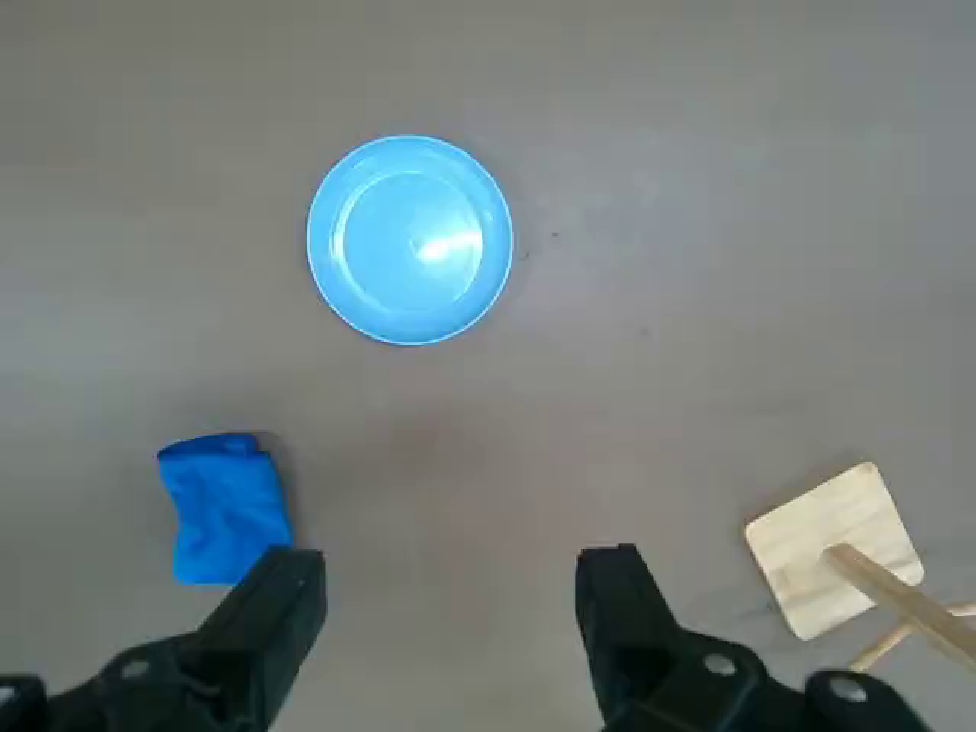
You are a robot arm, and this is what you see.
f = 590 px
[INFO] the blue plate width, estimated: 19.8 centimeters.
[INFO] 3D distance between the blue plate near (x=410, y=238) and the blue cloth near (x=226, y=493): 30.9 centimeters.
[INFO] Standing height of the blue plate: 1.9 centimeters.
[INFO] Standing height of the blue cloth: 5.6 centimeters.
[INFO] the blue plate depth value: 58.1 centimeters.
